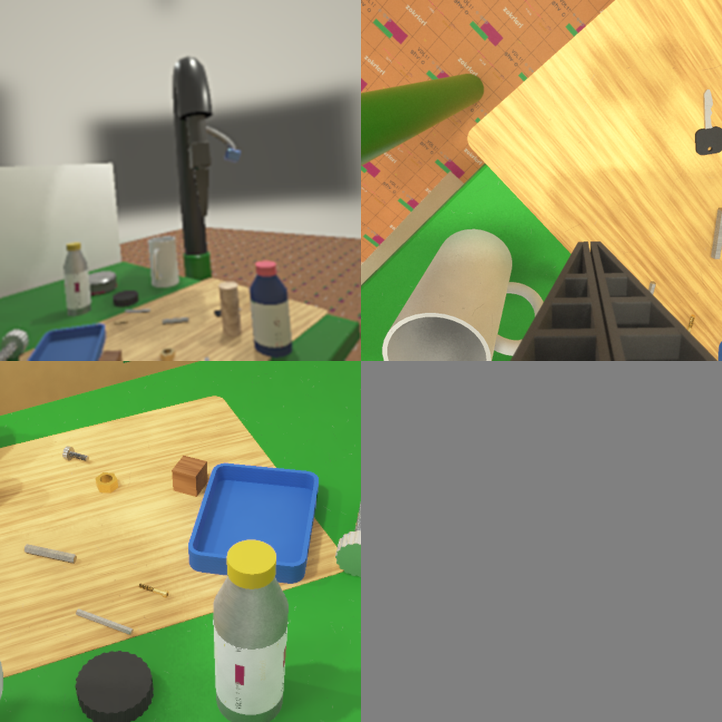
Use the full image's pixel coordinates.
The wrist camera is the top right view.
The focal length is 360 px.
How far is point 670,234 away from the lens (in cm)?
32.2

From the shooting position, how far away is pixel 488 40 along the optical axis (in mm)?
1066

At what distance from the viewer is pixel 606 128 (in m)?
0.293

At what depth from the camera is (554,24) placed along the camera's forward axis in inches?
41.04

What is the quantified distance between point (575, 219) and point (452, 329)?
5.47 inches

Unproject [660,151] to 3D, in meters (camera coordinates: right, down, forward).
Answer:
(0.101, -0.024, 0.297)

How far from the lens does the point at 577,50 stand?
0.899 feet

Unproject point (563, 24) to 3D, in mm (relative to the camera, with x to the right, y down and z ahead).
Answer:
(65, -457, 1041)

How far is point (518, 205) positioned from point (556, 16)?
34.46 inches

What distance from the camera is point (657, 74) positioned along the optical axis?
0.908 feet

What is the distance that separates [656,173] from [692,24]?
0.119 meters

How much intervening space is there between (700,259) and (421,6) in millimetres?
1043

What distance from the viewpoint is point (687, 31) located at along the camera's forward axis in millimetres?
265

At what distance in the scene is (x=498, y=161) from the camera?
30.6 cm

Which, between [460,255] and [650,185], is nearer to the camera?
[460,255]
